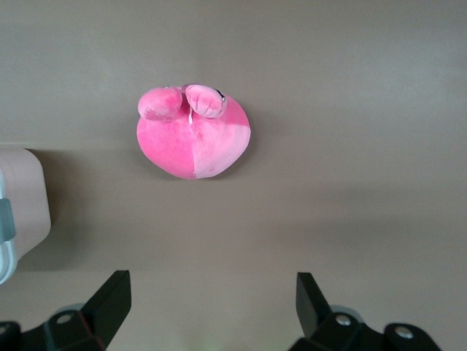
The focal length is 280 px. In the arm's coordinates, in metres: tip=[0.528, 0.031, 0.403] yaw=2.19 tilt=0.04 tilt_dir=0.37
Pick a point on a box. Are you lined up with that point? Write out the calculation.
Box: pixel (8, 234)
Spot straight below the gripper: (230, 175)
Offset right in the picture ≈ -0.336 m
Offset up in the picture ≈ -0.065 m
Picture right, in the arm's axes = (cos(yaw), sin(yaw)) = (cos(2.19), sin(2.19)) = (-0.580, 0.814)
Picture up, in the arm's axes = (-sin(yaw), cos(yaw)) = (-0.814, -0.580)
Move = offset right · picture right + offset up · picture up = -0.336 · (-0.580, 0.814) + (-0.065) · (-0.814, -0.580) = (0.248, -0.236) m
Target = tip + move = (0.528, 0.031) + (0.248, -0.236) = (0.776, -0.205) m
Length of the move = √(0.248² + (-0.236)²) = 0.342 m
Lined up (within 0.02 m)? 0.342 ≥ 0.02, so no
